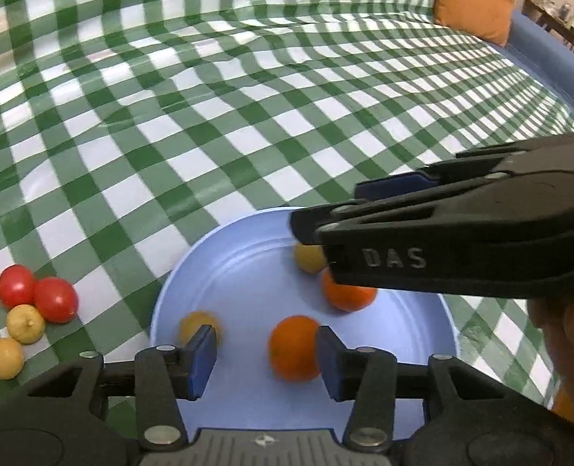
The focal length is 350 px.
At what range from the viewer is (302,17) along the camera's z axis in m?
0.540

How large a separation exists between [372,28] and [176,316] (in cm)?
62.8

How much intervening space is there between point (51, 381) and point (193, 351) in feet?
0.154

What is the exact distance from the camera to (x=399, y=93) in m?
0.449

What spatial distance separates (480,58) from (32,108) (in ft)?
3.141

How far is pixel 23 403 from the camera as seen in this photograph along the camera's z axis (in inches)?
2.19

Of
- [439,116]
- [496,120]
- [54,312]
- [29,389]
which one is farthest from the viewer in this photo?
[496,120]

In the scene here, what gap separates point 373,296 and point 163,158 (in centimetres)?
20.0

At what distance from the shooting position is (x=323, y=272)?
24.9 cm

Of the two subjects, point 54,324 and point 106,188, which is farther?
point 106,188

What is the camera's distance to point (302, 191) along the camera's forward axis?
30.0cm

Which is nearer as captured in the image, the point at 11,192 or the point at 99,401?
the point at 99,401

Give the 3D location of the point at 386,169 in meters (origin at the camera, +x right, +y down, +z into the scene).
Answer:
(0.104, -0.066, 0.350)

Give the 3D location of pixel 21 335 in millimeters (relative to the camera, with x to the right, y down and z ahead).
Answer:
(-164, 62, 164)

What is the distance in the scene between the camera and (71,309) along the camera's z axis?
0.185 meters

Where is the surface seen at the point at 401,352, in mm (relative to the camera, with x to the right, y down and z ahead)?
(81, 83, 226)

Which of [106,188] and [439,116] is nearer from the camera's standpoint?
[106,188]

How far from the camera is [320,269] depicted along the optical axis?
242mm

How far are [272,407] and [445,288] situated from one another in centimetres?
14.5

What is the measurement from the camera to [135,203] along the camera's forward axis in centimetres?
24.9

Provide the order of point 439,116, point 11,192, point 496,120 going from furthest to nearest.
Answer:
point 496,120 > point 439,116 > point 11,192

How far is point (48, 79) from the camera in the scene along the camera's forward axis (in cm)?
30.3

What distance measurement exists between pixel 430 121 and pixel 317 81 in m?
0.158
